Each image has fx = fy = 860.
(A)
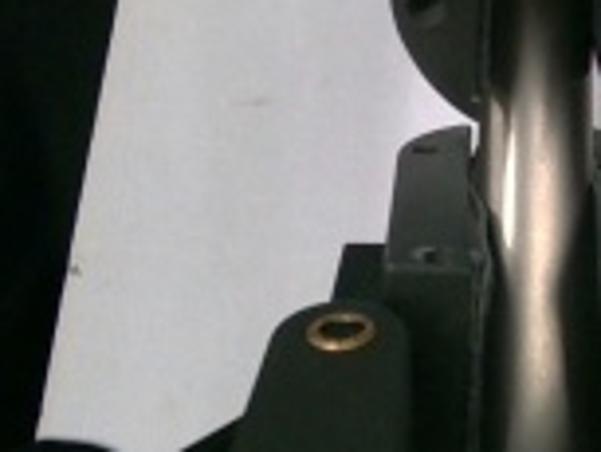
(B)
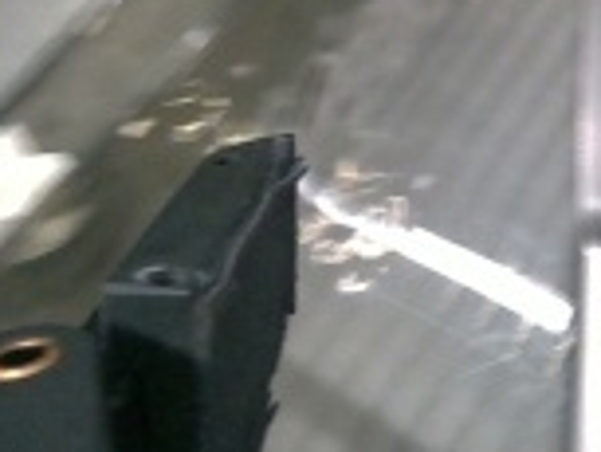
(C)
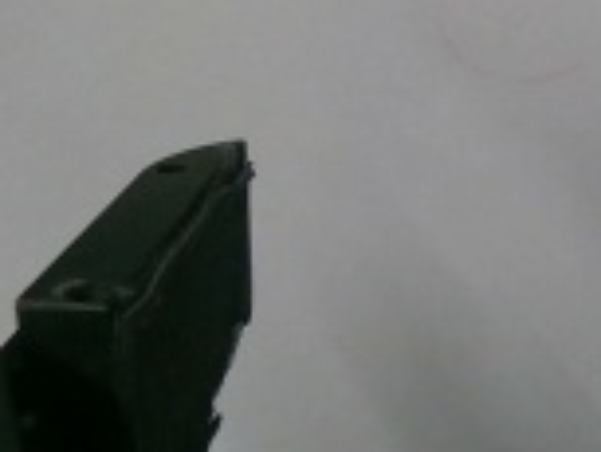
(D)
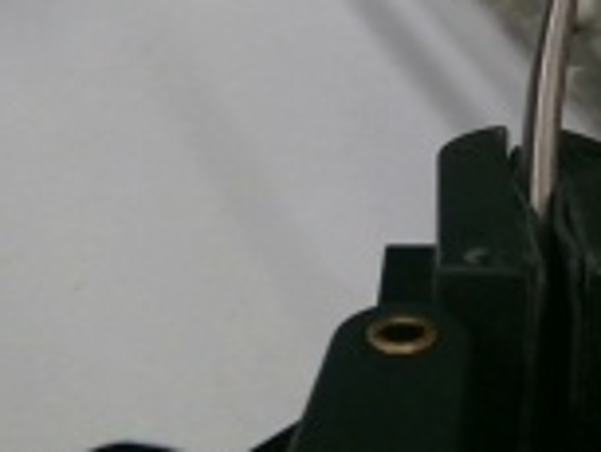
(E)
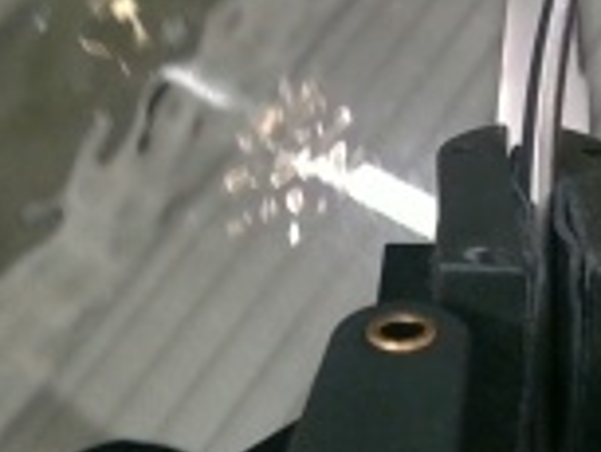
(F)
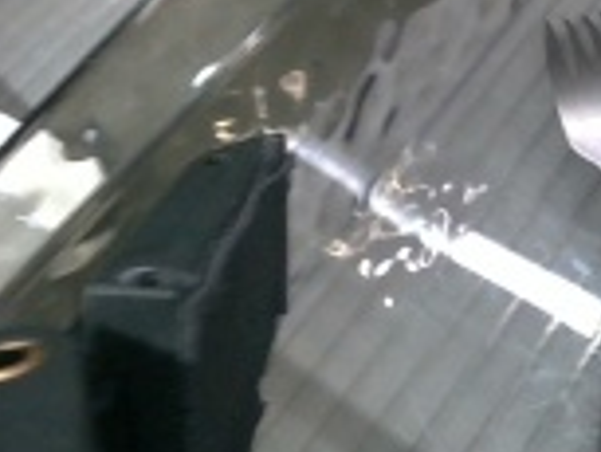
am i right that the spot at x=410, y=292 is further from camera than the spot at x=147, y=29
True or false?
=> true
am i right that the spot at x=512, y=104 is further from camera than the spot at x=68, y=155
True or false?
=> true
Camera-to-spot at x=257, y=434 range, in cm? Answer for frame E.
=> roughly 17.8 cm
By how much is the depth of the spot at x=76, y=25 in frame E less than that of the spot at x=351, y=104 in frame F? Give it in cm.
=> 3.4 cm
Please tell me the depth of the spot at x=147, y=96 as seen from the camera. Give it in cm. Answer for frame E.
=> roughly 21.1 cm
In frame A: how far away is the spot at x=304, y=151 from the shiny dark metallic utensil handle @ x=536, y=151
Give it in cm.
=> roughly 8.8 cm
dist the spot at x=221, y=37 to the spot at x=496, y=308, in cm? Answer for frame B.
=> roughly 9.7 cm
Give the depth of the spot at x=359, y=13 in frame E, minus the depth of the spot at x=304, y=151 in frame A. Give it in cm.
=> 4.3 cm
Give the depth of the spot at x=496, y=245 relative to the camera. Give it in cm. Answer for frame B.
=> roughly 21.6 cm
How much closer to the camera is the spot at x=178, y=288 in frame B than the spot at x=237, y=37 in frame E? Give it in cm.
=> 13.9 cm
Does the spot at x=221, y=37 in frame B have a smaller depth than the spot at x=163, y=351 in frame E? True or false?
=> false
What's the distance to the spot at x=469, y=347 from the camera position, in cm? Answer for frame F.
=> roughly 20.0 cm
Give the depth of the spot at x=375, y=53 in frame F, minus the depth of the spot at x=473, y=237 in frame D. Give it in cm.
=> 13.2 cm
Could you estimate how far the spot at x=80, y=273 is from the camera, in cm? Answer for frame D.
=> roughly 23.3 cm
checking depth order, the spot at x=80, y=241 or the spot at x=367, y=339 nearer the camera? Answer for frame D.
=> the spot at x=367, y=339
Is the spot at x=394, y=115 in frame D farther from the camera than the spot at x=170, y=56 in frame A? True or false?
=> true
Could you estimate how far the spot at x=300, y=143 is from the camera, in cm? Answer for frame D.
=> roughly 23.4 cm
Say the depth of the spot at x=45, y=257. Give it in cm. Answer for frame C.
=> roughly 18.3 cm
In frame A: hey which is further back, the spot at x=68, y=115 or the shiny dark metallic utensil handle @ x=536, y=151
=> the spot at x=68, y=115
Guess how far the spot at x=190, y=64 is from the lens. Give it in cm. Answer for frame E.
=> roughly 21.3 cm
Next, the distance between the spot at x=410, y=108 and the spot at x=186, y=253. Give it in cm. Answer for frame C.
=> roughly 10.9 cm
